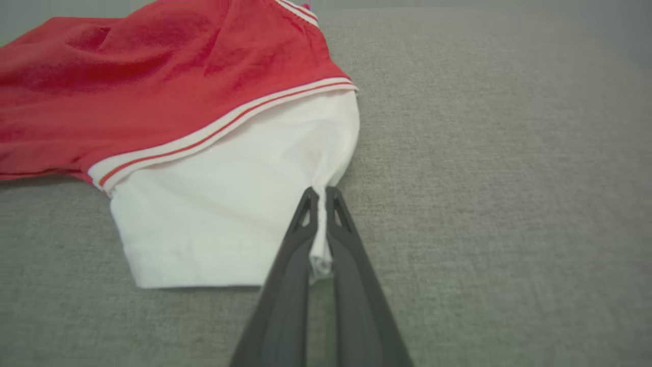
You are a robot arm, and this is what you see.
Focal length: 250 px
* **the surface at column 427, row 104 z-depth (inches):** 6
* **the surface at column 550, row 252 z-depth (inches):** 4
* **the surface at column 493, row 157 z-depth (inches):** 5
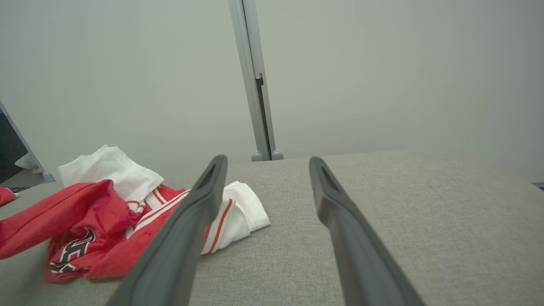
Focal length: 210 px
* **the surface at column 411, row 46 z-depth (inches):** 21
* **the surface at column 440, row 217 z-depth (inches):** 9
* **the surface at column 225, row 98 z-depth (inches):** 25
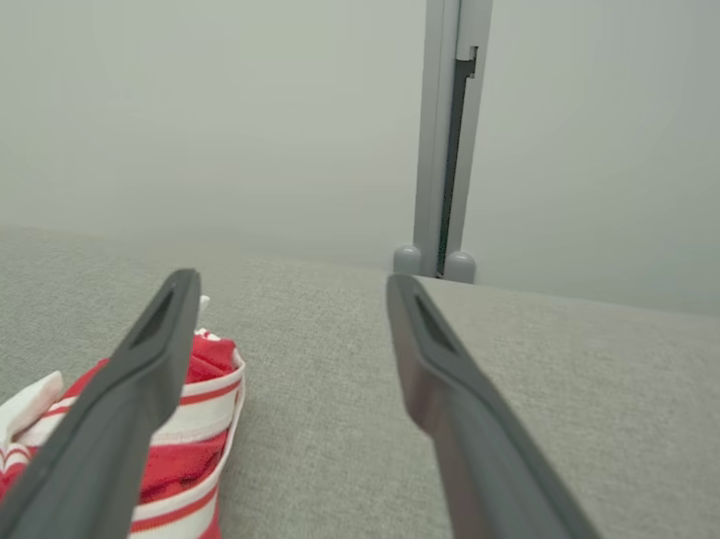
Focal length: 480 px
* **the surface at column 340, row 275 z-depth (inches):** 15
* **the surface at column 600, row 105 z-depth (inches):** 21
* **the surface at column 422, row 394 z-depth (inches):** 3
